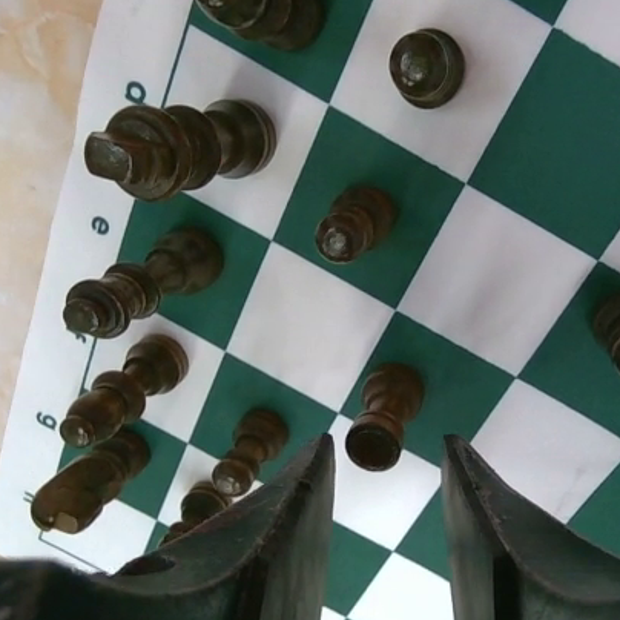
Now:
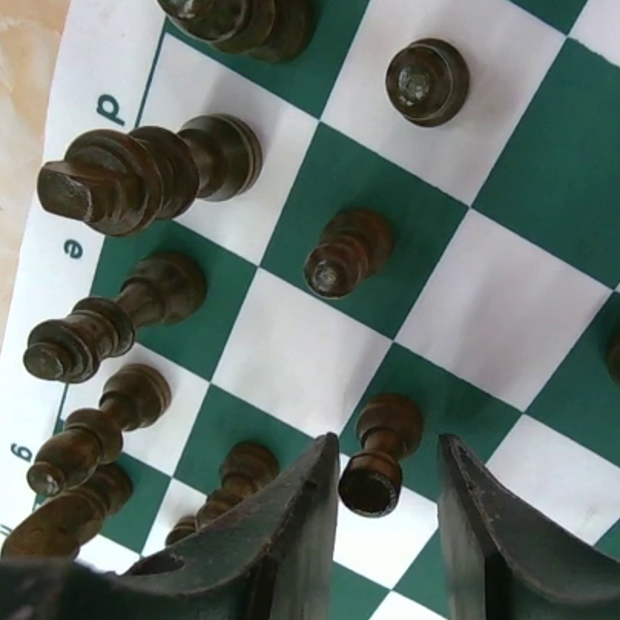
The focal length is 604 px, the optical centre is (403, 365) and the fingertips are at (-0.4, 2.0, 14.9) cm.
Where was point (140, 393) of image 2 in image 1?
[161, 360]
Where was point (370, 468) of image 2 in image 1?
[374, 425]
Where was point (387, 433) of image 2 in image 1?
[390, 396]
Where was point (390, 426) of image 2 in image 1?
[392, 390]
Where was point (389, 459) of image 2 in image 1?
[391, 418]
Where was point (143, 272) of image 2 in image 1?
[166, 244]
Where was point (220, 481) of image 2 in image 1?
[233, 443]
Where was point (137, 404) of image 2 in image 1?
[158, 369]
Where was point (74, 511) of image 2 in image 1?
[98, 471]
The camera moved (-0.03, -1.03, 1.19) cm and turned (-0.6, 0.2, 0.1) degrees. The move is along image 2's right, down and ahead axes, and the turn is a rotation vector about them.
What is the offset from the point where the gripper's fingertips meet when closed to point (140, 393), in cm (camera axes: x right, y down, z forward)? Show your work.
Same point in image 1: (161, 360)
Lens distortion: small
Corrected for the turn = (161, 360) rotated by (0.6, -0.2, -0.1) degrees = (159, 354)
Disparity in y = 354 − 393 = -39 px
Pixels from centre = 354 − 365 = -11 px
Depth = (focal length × move down − pixels from centre × move ahead) ÷ disparity = (604 × (-1.03) − (-11) × 1.19) ÷ (-39) = (-622.12 − (-13.09)) ÷ (-39) = -609.03 ÷ (-39) = 15.6 cm
Right of the camera = (x − centre x) × depth ÷ focal length = (140 − 403) × 15.6 ÷ 604 = -6.8 cm
Down from the camera = (y − centre y) × depth ÷ focal length = (393 − 365) × 15.6 ÷ 604 = 0.7 cm
From the fingertips = (right, down, depth) − fingertips = (-6.8, 0.7, 15.6) − (-0.4, 2.0, 14.9) = (-6.4, -1.3, 0.7) cm
Between the fingers? no
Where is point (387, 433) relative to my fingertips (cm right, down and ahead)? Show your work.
Same point in image 1: (390, 396)
Lens distortion: small
Corrected for the turn = (390, 396) rotated by (0.6, -0.2, -0.1) degrees = (388, 390)
Disparity in y = 390 − 433 = -43 px
Pixels from centre = 390 − 365 = 25 px
Depth = (focal length × move down − pixels from centre × move ahead) ÷ disparity = (604 × (-1.03) − 25 × 1.19) ÷ (-43) = (-622.12 − 29.75) ÷ (-43) = -651.87 ÷ (-43) = 15.2 cm
Right of the camera = (x − centre x) × depth ÷ focal length = (387 − 403) × 15.2 ÷ 604 = -0.4 cm
Down from the camera = (y − centre y) × depth ÷ focal length = (433 − 365) × 15.2 ÷ 604 = 1.7 cm
From the fingertips = (right, down, depth) − fingertips = (-0.4, 1.7, 15.2) − (-0.4, 2.0, 14.9) = (0.0, -0.3, 0.3) cm
Between the fingers? yes
